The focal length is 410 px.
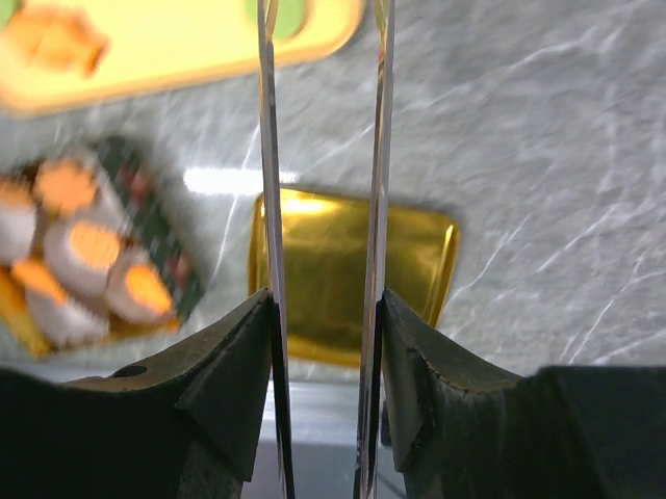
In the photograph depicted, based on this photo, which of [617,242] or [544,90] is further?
[617,242]

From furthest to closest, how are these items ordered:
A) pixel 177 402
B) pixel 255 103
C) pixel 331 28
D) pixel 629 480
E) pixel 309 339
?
pixel 309 339, pixel 255 103, pixel 331 28, pixel 177 402, pixel 629 480

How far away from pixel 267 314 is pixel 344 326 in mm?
283

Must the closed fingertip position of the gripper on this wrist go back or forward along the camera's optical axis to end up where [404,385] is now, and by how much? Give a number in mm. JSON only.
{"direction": "back", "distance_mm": 63}

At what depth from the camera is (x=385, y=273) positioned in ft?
1.234

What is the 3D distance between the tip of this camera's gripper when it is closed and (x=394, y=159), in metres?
0.209

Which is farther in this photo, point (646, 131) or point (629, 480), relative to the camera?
point (646, 131)

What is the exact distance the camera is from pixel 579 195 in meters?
0.334

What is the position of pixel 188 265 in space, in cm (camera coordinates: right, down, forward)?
(-14.1, 1.7, 37.9)

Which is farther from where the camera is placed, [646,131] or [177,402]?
[646,131]

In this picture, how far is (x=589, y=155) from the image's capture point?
32.0 cm

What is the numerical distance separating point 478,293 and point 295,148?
0.212 metres

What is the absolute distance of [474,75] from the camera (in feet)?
0.986

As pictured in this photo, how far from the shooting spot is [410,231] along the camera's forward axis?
14.01 inches

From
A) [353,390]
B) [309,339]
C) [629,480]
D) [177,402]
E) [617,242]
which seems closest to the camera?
[629,480]

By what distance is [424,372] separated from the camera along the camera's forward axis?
0.246 feet

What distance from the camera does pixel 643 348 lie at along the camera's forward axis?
0.396m

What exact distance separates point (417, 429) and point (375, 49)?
28.7cm

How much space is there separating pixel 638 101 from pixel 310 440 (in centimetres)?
45.9

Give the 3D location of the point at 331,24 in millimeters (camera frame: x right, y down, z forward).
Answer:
(-7, -159, 289)

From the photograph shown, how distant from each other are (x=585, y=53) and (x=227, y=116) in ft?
0.887

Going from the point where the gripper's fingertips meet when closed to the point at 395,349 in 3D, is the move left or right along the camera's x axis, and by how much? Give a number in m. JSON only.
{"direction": "right", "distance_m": 0.019}

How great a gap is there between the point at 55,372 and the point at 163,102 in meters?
0.353

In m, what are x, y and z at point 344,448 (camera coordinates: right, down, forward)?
(0.005, 0.239, 0.482)

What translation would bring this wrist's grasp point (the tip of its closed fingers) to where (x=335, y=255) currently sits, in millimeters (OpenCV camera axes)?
(1, -11, 223)

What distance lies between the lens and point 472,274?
1.223 feet

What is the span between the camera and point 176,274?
0.356 metres
